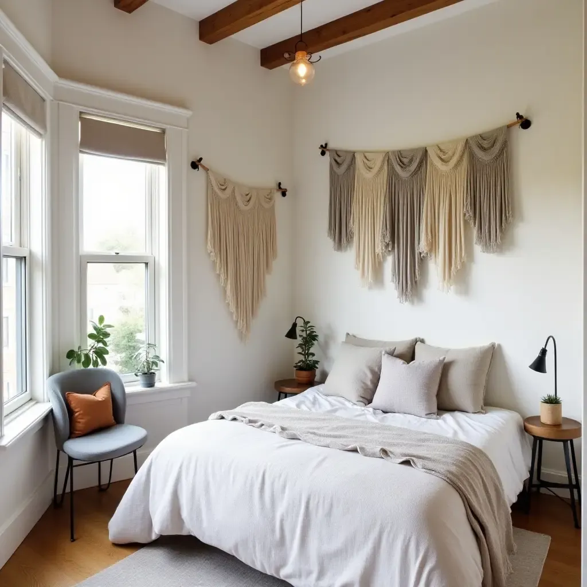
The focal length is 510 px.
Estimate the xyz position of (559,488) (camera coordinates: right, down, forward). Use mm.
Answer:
(1670, 1226, 3215)

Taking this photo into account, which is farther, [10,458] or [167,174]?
[167,174]

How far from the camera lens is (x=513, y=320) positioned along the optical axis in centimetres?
338

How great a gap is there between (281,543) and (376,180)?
2756mm

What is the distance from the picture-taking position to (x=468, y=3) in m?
3.45

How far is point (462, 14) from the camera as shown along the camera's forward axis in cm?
355

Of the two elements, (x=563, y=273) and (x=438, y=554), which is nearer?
(x=438, y=554)

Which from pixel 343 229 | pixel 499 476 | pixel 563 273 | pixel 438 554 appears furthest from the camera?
pixel 343 229

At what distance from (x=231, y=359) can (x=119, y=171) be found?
5.36ft

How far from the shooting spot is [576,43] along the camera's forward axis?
3098mm

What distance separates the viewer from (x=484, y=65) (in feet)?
11.4

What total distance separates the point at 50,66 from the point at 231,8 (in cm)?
127

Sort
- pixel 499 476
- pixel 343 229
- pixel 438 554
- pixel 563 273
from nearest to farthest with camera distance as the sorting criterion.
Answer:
pixel 438 554 → pixel 499 476 → pixel 563 273 → pixel 343 229

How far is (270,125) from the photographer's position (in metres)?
4.33

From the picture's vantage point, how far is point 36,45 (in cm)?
288

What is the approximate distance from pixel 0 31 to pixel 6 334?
1516 millimetres

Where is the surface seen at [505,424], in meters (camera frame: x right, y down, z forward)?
(1.25, 0.77, 3.01)

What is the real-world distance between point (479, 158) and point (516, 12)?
37.2 inches

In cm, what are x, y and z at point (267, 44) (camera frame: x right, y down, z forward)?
(-21, -202, 415)

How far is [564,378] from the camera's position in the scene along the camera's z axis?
10.4 feet

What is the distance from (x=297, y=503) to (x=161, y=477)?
80cm

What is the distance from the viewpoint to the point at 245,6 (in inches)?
134

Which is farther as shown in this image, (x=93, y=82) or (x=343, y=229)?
(x=343, y=229)
